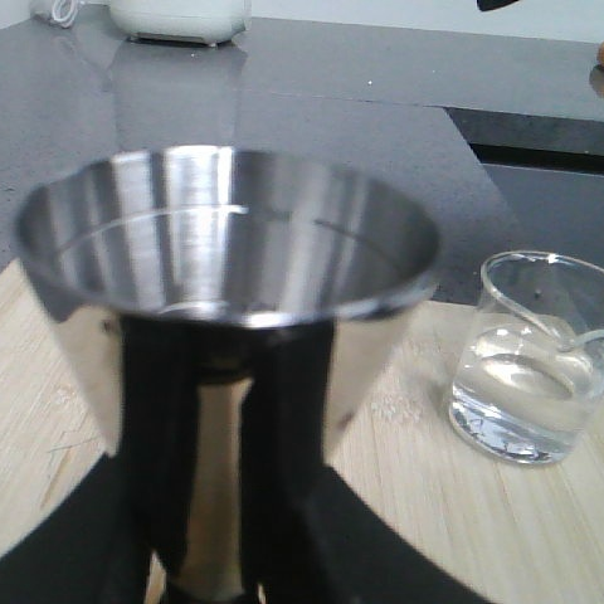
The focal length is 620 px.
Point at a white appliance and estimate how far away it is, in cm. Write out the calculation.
Position in the image: (206, 22)
Endpoints: (116, 22), (249, 22)
Apparent size = 249 - 116 = 133 px
Actual size ≈ 20.0 cm
Depth = focal length × actual size / apparent size = 620 × 20.0 / 133 = 93.2 cm
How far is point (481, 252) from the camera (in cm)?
39.8
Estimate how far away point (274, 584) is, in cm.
8.6
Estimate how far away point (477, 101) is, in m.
0.734
